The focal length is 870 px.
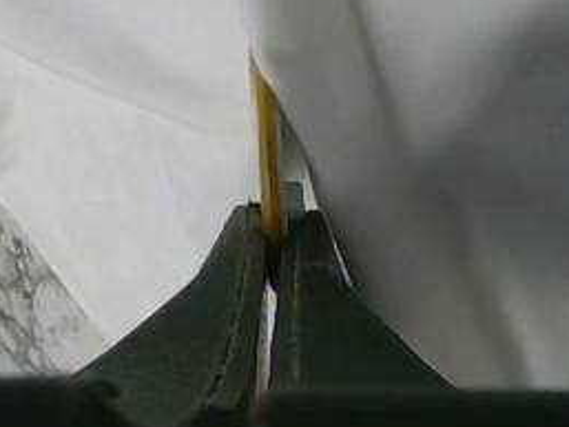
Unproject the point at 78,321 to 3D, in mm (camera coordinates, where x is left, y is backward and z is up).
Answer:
(78, -339, -40)

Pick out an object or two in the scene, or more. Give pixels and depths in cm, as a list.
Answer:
- gold brooch (264, 155): 13.6 cm

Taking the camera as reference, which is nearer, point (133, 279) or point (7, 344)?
point (133, 279)

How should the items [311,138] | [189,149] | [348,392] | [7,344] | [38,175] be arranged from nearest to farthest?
[348,392] < [311,138] < [189,149] < [38,175] < [7,344]

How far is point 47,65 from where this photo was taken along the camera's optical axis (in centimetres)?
21.0

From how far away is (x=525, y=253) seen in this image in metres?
0.136

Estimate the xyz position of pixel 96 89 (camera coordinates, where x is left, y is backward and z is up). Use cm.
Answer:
(4.4, -20.5, 3.0)

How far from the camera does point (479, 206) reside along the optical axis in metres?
0.136

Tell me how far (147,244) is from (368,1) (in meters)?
0.137

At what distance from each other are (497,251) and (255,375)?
68 mm

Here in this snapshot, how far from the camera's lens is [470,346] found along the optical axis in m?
0.152

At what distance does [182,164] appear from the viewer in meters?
0.201

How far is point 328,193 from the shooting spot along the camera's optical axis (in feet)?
0.465

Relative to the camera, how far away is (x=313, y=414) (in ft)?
0.113

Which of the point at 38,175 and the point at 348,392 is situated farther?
the point at 38,175

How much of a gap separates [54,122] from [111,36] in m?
0.062

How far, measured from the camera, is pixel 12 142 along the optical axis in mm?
260

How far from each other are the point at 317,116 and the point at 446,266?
0.034m
